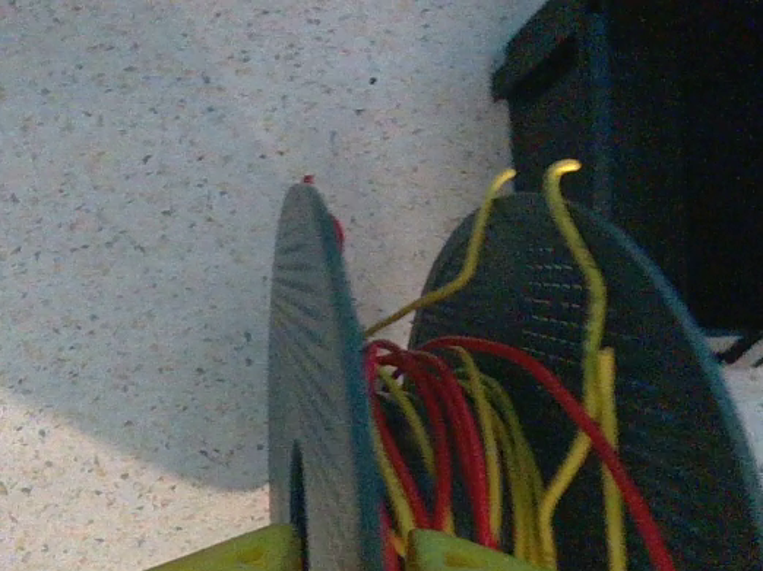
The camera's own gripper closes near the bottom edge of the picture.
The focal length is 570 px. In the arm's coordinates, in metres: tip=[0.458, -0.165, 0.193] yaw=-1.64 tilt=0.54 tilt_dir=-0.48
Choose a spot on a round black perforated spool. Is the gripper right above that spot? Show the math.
Round black perforated spool: at (684, 449)
Spot straight below the gripper: (265, 429)
Error right in the image ≈ 0.079 m
Error up in the image ≈ 0.014 m (measured in the arm's xy plane; from this camera angle, the point appears below the landing spot)
Image right, in the arm's axes = (cos(yaw), sin(yaw)) = (cos(-1.64), sin(-1.64)) = (-0.069, -0.998)
Image up, in the arm's axes = (-sin(yaw), cos(yaw)) = (0.998, -0.069)
Move = error right × image right + error up × image up = 0.079 × (-0.069, -0.998) + 0.014 × (0.998, -0.069) = (0.009, -0.080) m
Target = tip + move = (0.458, -0.165) + (0.009, -0.080) = (0.467, -0.245) m
Distance to move = √(0.009² + (-0.080)²) = 0.081 m
Lined up (within 0.02 m)? 0.081 ≥ 0.02, so no
